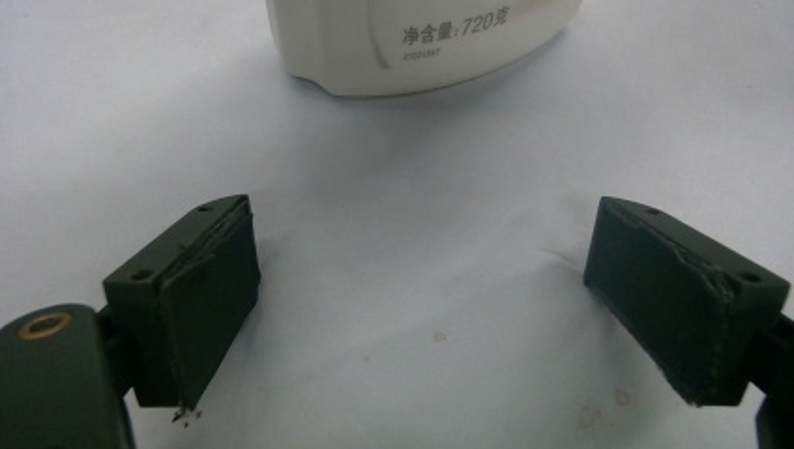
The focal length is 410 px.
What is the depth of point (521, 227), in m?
0.109
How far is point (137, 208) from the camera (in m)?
0.110
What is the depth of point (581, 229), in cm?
10.8
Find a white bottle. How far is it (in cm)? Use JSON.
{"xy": [371, 47], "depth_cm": 10.4}
